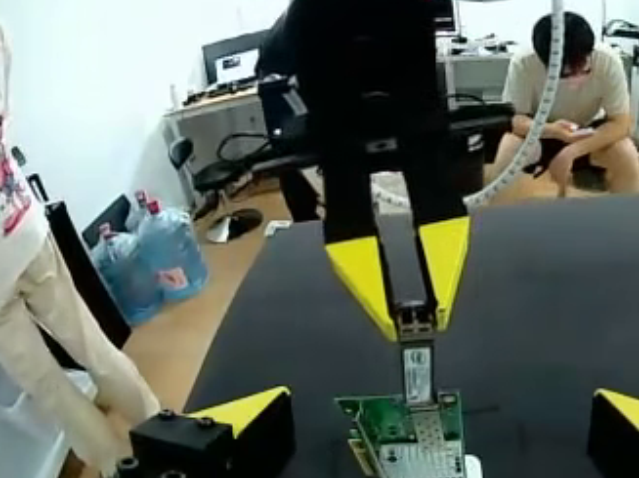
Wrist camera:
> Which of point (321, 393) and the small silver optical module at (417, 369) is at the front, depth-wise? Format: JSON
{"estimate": "small silver optical module at (417, 369)"}
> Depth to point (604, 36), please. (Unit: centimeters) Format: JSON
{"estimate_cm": 173.8}
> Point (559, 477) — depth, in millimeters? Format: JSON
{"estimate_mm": 243}
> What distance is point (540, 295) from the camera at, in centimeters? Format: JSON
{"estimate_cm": 42.1}
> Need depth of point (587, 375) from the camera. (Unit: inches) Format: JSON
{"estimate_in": 12.3}
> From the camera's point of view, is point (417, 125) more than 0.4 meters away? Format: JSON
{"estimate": false}
